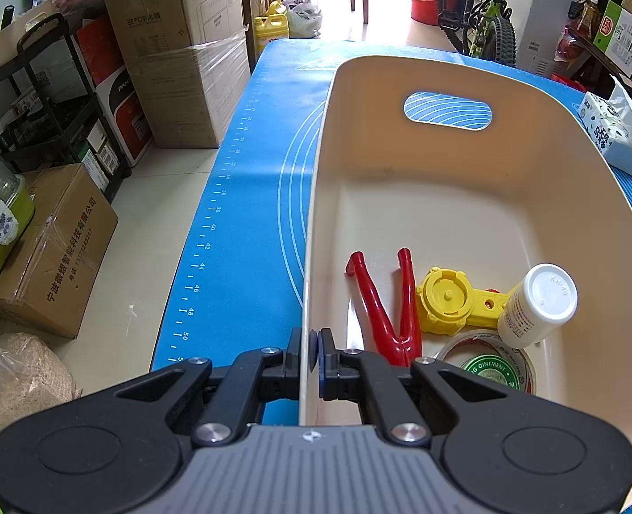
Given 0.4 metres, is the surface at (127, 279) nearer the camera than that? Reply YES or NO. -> NO
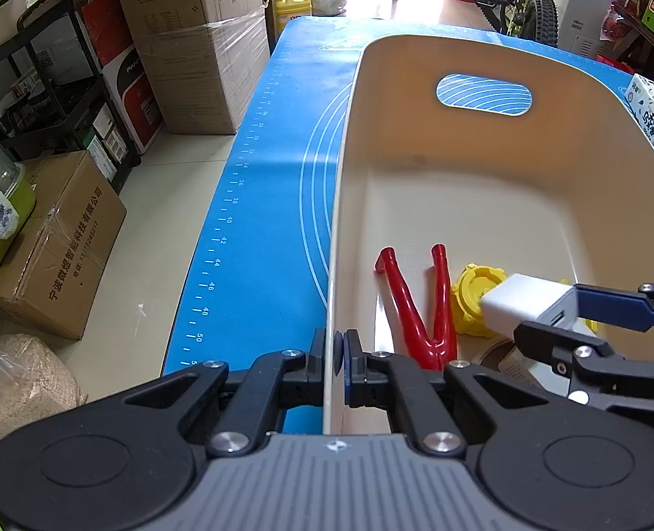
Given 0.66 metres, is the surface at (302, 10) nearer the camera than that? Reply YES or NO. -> NO
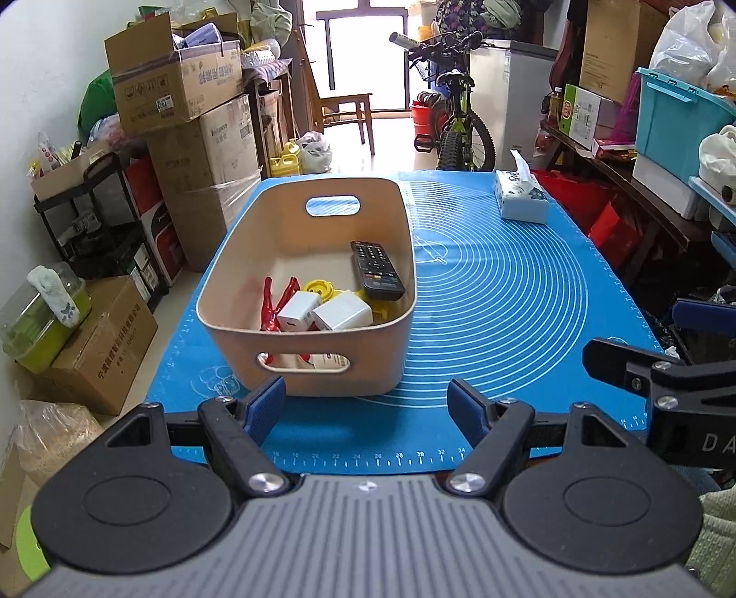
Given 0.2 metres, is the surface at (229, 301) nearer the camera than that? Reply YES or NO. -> NO
